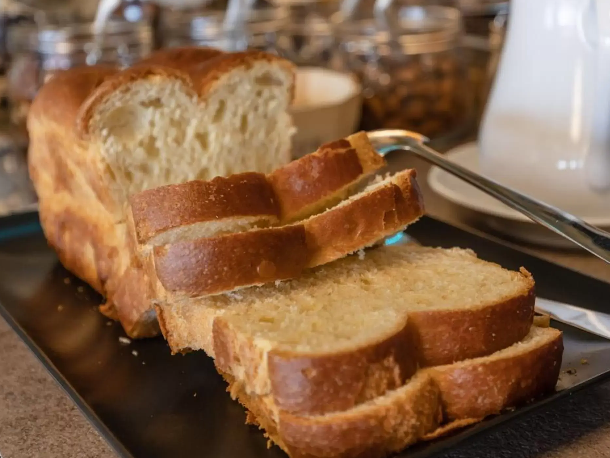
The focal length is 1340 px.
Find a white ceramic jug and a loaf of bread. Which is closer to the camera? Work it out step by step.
White ceramic jug: pixel (590, 84), depth ~ 64.8 cm
Loaf of bread: pixel (276, 258), depth ~ 52.8 cm
Comparison: 52.8 < 64.8
Closer to the camera: loaf of bread
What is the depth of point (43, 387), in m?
0.544
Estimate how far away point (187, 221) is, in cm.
53.0
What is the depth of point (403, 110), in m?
0.894
